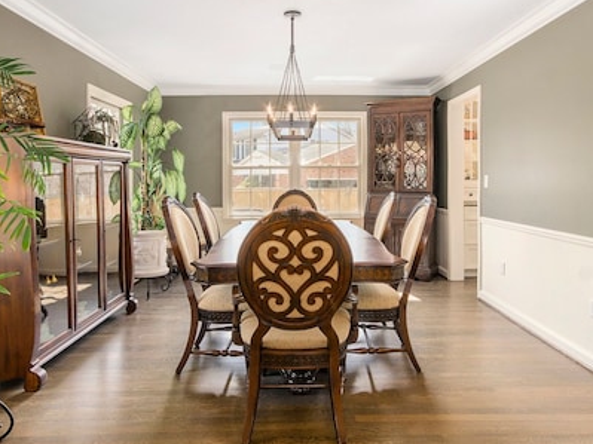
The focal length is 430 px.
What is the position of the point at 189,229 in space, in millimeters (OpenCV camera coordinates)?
(-700, 43, 2815)

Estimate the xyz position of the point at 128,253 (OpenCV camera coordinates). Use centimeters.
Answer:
(-148, 27, 380)

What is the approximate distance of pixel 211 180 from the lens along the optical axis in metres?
5.95

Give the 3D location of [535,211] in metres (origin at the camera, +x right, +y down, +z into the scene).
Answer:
(1.86, -0.09, 3.35)

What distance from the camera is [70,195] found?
282 centimetres

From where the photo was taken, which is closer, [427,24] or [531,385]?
[531,385]

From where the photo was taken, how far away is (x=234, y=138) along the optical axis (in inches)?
233

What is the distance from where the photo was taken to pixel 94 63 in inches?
161

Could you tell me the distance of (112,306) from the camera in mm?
3541

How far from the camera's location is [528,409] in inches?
88.8

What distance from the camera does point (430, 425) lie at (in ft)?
6.90

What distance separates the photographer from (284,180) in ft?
19.7

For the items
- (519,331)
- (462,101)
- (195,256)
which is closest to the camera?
(195,256)

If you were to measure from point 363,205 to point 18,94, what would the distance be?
4259 mm

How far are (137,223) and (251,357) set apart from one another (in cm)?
320

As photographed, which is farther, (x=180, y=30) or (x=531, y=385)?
(x=180, y=30)

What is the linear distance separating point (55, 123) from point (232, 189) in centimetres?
278

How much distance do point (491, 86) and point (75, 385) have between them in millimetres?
4098

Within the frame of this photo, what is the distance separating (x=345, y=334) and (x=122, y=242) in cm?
242

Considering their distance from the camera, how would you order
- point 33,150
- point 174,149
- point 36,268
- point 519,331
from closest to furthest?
point 33,150 → point 36,268 → point 519,331 → point 174,149

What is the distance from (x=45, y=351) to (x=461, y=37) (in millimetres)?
4032

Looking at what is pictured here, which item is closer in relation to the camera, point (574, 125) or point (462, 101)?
point (574, 125)

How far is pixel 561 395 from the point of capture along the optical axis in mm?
2399
